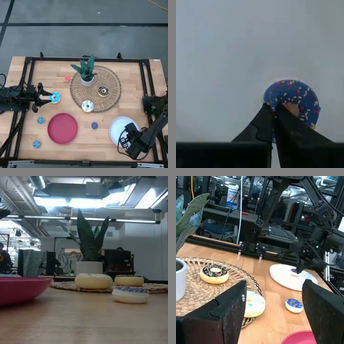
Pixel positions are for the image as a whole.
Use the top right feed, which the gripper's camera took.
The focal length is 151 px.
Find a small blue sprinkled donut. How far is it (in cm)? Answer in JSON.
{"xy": [294, 99], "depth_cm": 10.3}
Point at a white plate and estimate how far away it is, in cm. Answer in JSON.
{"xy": [204, 70], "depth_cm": 11.0}
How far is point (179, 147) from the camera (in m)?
0.033
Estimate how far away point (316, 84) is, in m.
0.111
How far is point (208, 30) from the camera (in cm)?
10.6
